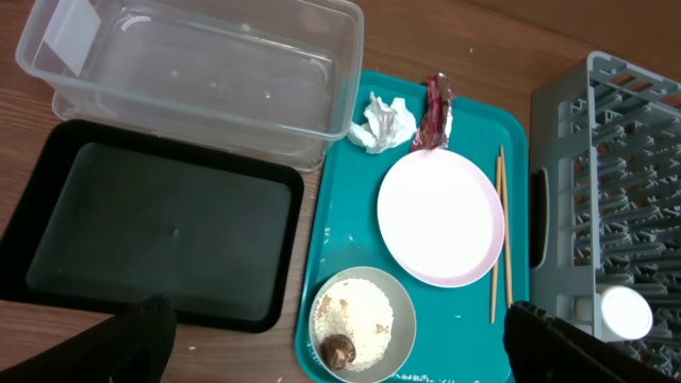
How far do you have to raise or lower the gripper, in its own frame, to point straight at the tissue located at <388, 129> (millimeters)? The gripper's vertical error to the tissue located at <388, 129>, expressed in its own frame, is 54 mm down.
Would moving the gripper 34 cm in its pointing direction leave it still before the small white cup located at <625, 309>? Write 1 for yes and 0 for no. 0
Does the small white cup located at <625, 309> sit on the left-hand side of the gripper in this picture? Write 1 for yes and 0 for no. 0
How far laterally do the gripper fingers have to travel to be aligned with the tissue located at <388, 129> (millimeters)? 62 mm to the right to line up with the tissue located at <388, 129>.
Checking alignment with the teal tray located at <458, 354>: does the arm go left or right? Should be right.
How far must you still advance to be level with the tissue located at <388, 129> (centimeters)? The tissue located at <388, 129>: 37.7 cm.
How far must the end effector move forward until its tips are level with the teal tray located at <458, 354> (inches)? Around 8.9 in forward.
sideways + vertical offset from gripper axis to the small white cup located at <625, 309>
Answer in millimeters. In the gripper frame, pointing the fingers straight at the small white cup located at <625, 309> calls for a shift of 319 mm to the right and 214 mm down.
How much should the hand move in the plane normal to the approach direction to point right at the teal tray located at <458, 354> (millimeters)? The sideways and vertical offset from the gripper's axis to the teal tray located at <458, 354> is 146 mm to the right and 299 mm down.
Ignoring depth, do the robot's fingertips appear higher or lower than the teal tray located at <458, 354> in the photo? The robot's fingertips are higher in the photo.
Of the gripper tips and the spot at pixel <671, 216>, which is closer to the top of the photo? The spot at pixel <671, 216> is closer to the top edge than the gripper tips.
